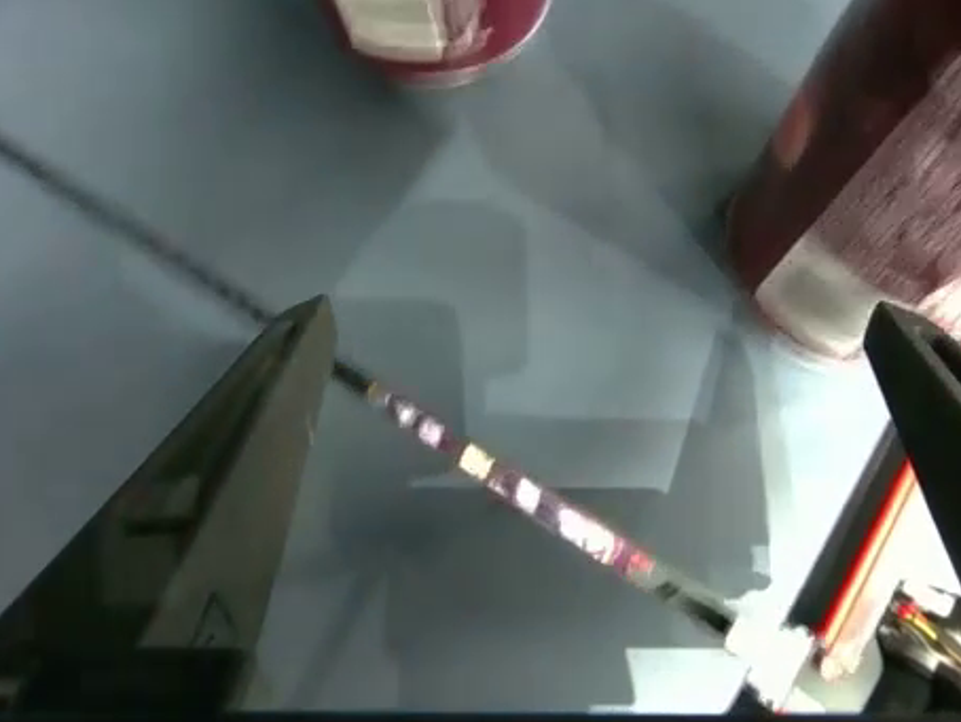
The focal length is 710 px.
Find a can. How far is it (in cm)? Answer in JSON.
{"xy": [434, 17], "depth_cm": 17.0}
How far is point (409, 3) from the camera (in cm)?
16.6
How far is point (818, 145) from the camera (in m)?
0.128
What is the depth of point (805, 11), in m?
0.207
